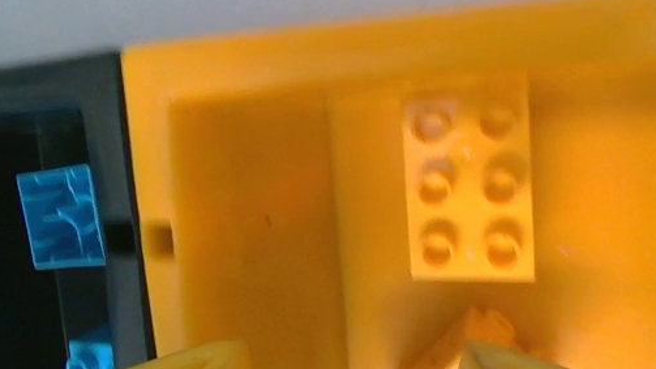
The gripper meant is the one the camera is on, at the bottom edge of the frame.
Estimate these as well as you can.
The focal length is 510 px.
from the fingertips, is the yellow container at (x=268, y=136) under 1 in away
no
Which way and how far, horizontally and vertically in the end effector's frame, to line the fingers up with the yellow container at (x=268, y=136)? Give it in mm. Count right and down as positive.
(-21, -27)
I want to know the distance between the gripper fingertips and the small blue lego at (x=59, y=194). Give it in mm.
125
